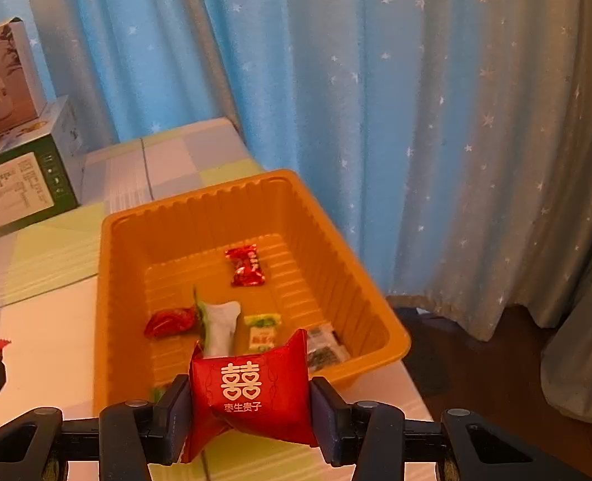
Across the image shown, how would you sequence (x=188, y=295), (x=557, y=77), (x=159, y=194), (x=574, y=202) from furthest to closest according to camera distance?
1. (x=574, y=202)
2. (x=557, y=77)
3. (x=159, y=194)
4. (x=188, y=295)

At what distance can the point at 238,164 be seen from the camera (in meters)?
0.625

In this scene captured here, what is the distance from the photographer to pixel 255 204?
0.457 meters

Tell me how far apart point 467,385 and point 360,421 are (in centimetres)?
121.2

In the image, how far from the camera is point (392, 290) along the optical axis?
1.267 meters

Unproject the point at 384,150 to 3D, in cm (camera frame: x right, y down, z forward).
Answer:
(20.7, -21.0, 94.2)

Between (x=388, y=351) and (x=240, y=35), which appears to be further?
(x=240, y=35)

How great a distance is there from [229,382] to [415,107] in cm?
89.1

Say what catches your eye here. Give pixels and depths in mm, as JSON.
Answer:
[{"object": "orange tray", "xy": [369, 290], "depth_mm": 305}, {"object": "red packet", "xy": [252, 393], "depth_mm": 124}]

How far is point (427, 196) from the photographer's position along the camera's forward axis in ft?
3.410

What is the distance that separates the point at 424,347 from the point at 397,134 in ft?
2.224

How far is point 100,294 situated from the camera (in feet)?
1.060

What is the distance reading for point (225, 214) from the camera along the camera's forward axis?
1.481ft

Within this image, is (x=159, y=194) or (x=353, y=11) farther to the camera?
(x=353, y=11)

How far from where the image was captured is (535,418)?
101.4 centimetres

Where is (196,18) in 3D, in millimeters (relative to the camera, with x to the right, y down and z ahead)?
(-165, -403, 659)

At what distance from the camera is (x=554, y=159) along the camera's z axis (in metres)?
0.827

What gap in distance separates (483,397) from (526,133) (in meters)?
0.746
